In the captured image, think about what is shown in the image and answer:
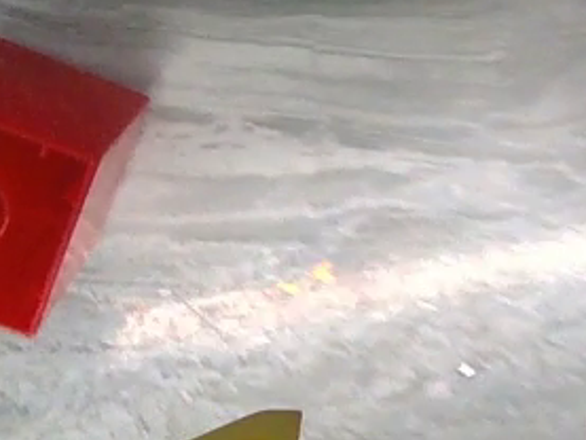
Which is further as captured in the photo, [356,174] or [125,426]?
[125,426]

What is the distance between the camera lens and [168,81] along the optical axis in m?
0.164

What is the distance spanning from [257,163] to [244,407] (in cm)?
5.6

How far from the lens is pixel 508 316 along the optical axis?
0.591ft

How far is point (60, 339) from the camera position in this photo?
0.185 metres

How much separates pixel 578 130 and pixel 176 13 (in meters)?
0.083

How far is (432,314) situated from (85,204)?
0.082m

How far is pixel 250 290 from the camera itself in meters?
0.180

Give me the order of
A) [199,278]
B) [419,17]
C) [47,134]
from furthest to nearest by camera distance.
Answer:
[199,278] → [419,17] → [47,134]

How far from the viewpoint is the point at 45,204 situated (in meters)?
0.131

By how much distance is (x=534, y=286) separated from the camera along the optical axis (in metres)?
0.177

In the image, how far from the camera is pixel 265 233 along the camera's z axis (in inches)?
6.89

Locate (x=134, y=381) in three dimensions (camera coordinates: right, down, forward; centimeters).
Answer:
(-3.3, 3.4, 18.9)

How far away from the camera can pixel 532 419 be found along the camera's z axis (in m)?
0.189

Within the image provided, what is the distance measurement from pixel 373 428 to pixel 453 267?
43 mm

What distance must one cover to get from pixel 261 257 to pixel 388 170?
3.2 cm

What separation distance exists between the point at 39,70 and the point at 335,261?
6.8cm

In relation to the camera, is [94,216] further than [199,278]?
No

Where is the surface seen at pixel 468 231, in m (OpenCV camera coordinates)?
(0.037, 0.003, 0.173)

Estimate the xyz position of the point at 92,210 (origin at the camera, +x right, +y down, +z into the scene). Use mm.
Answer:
(-31, -2, 139)

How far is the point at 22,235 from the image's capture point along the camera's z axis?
0.133 meters

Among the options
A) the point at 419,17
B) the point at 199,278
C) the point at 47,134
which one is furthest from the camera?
the point at 199,278

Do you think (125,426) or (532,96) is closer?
(532,96)
